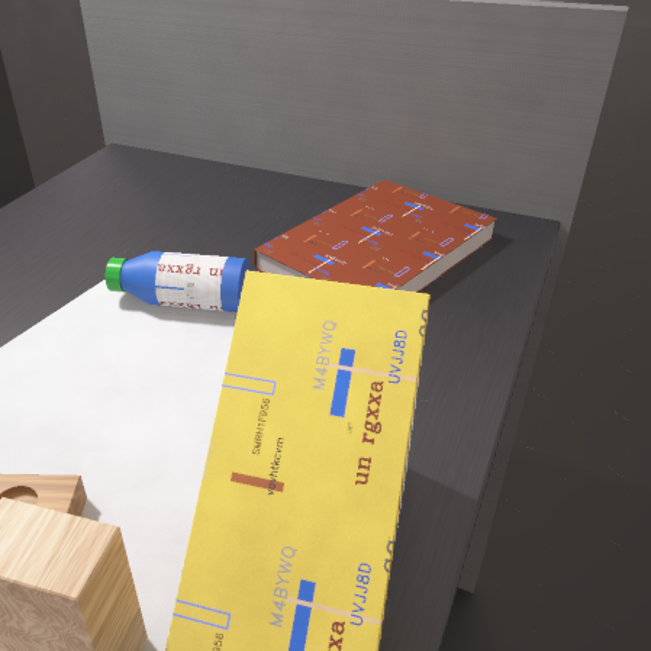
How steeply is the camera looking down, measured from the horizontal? 37°
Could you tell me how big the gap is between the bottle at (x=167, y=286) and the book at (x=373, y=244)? 3.2 cm
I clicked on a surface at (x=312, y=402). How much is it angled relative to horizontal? 39°
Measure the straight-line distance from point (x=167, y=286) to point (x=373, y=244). 19.9 cm
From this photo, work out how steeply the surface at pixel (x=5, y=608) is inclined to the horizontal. 90°
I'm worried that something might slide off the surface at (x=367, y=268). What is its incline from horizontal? 0°
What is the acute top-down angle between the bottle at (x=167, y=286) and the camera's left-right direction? 7°
